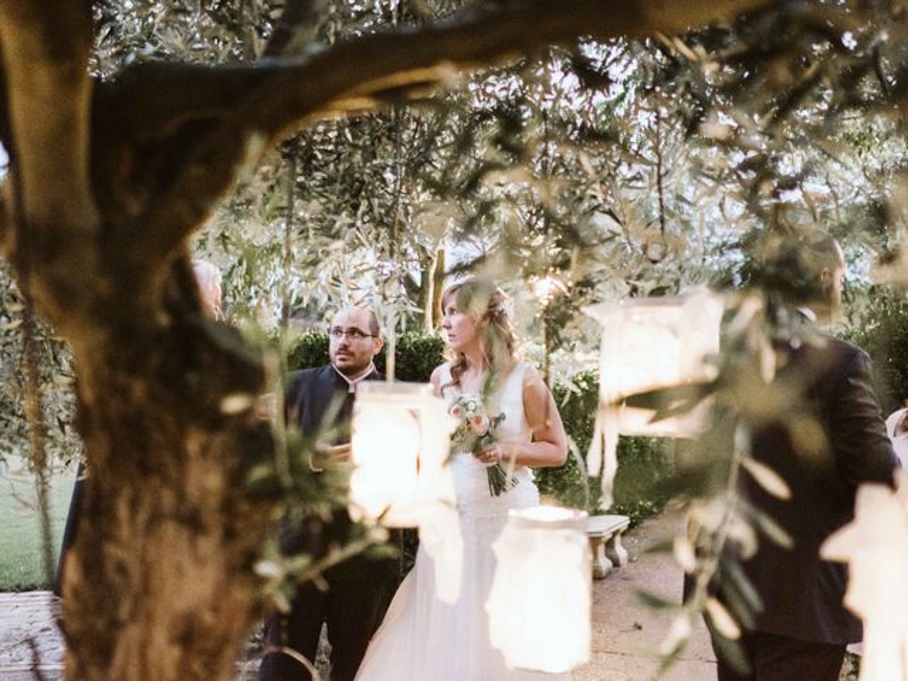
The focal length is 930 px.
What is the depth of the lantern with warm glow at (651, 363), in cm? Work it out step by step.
Edges: (599, 302), (605, 508)
Actual size ≈ 36.1 cm
Apparent size = √((605 - 599)² + (508 - 302)²) = 206 px
Depth = focal length · actual size / apparent size = 930 · 36.1 / 206 = 163.0 cm
